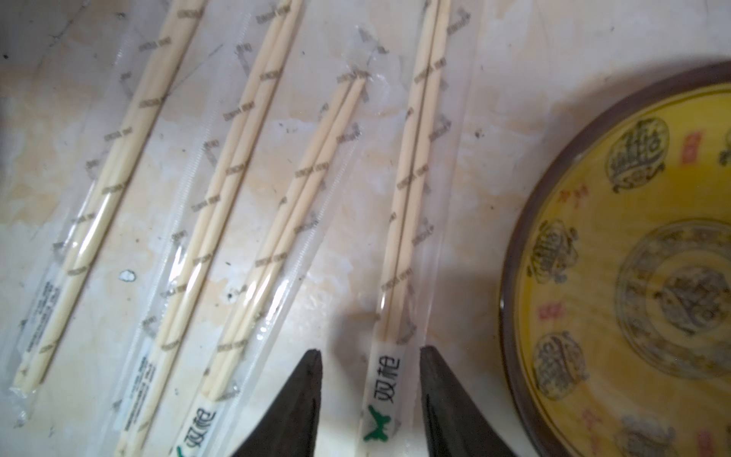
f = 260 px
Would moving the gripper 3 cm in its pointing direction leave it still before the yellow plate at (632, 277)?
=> No
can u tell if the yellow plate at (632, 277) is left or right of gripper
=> Looks like right.
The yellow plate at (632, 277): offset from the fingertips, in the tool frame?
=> Shift 10.3 cm right, 2.6 cm up and 1.9 cm forward.
